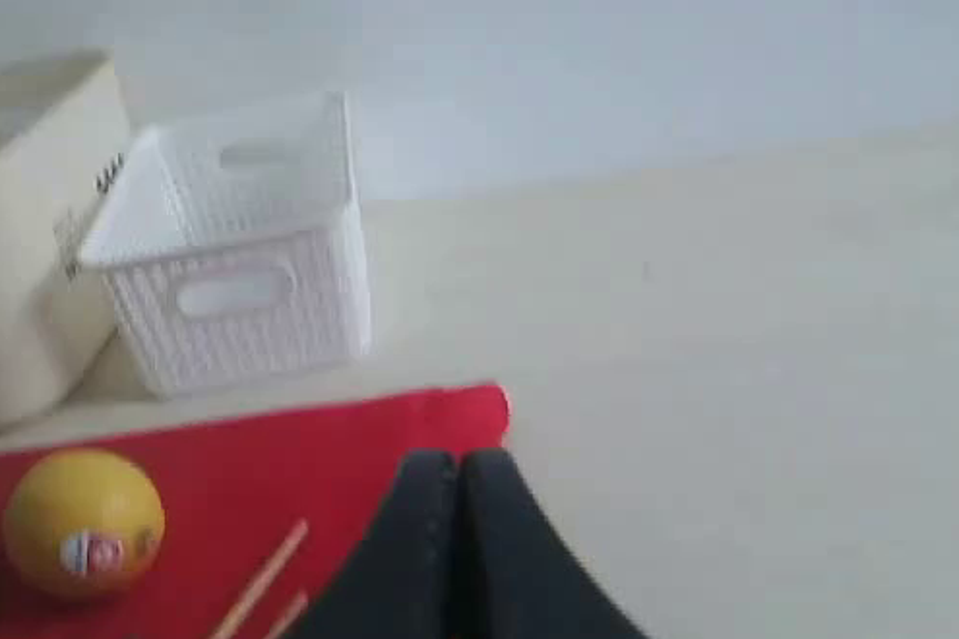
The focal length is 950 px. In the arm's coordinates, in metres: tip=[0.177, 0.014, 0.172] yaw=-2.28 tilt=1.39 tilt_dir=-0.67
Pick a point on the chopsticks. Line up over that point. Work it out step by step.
Chopsticks: pixel (225, 630)
Spot straight below the gripper: below the image
Offset right in the image ≈ -0.125 m
Offset up in the image ≈ 0.161 m
Image right, in the arm's axes = (cos(yaw), sin(yaw)) = (cos(-2.28), sin(-2.28)) = (-0.651, -0.759)
Image up, in the arm's axes = (-sin(yaw), cos(yaw)) = (0.759, -0.651)
Move = offset right × image right + offset up × image up = -0.125 × (-0.651, -0.759) + 0.161 × (0.759, -0.651) = (0.204, -0.010) m
New position = tip + move = (0.177, 0.014) + (0.204, -0.010) = (0.381, 0.004) m
Length of the move = √(0.204² + (-0.010)²) = 0.204 m
Lined up before moving (within 0.02 m)? 0.204 ≥ 0.02, so no
